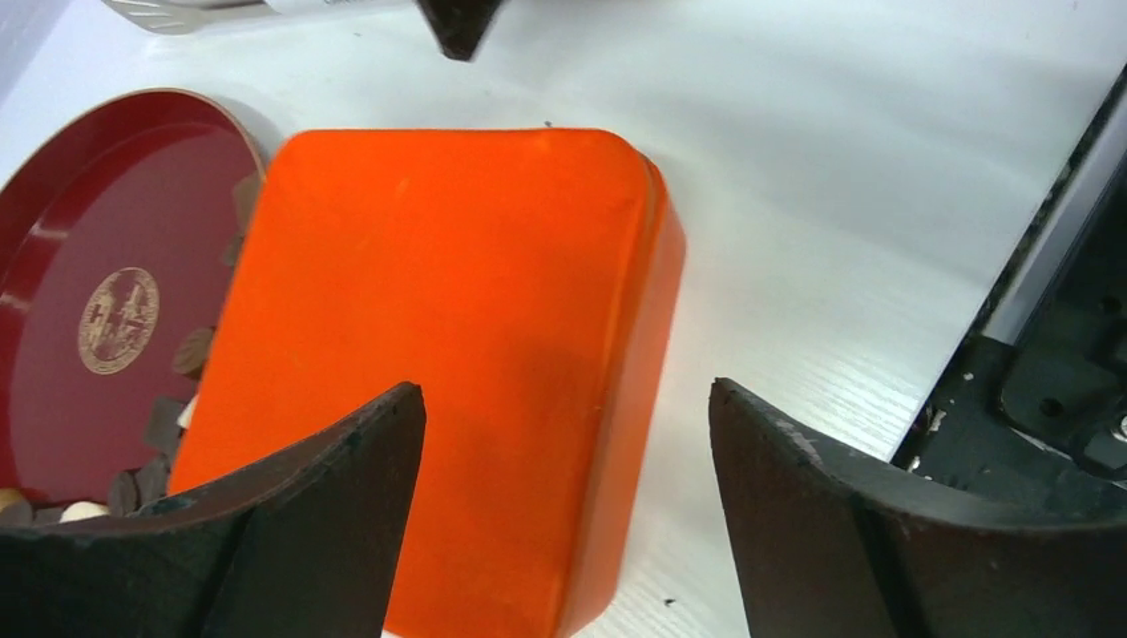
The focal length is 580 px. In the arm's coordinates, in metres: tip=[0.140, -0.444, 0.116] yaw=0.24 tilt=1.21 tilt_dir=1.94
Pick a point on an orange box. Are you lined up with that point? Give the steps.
Orange box: at (463, 255)
Going straight down, the gripper lands at: (603, 412)
Error right in the picture: about -0.052 m
Error up in the picture: about 0.060 m
Picture right, in the arm's axes = (cos(yaw), sin(yaw)) = (cos(0.24), sin(0.24)) = (0.971, 0.238)
Picture up, in the arm's axes = (-sin(yaw), cos(yaw)) = (-0.238, 0.971)
Move = error right * picture right + error up * picture up = -0.052 * (0.971, 0.238) + 0.060 * (-0.238, 0.971) = (-0.065, 0.046) m
New position = tip + move = (0.140, -0.444) + (-0.065, 0.046) = (0.075, -0.398) m
Length of the move = sqrt((-0.065)^2 + 0.046^2) = 0.080 m
Lined up (within 0.02 m)? 0.080 >= 0.02, so no
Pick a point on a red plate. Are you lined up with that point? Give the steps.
Red plate: at (118, 226)
Going straight down, the gripper lands at: (603, 412)
Error right in the picture: about -0.355 m
Error up in the picture: about 0.153 m
Picture right, in the arm's axes = (cos(yaw), sin(yaw)) = (cos(0.24), sin(0.24)) = (0.971, 0.238)
Picture up, in the arm's axes = (-sin(yaw), cos(yaw)) = (-0.238, 0.971)
Move = error right * picture right + error up * picture up = -0.355 * (0.971, 0.238) + 0.153 * (-0.238, 0.971) = (-0.381, 0.064) m
New position = tip + move = (0.140, -0.444) + (-0.381, 0.064) = (-0.241, -0.380) m
Length of the move = sqrt((-0.381)^2 + 0.064^2) = 0.386 m
Lined up (within 0.02 m)? 0.386 >= 0.02, so no
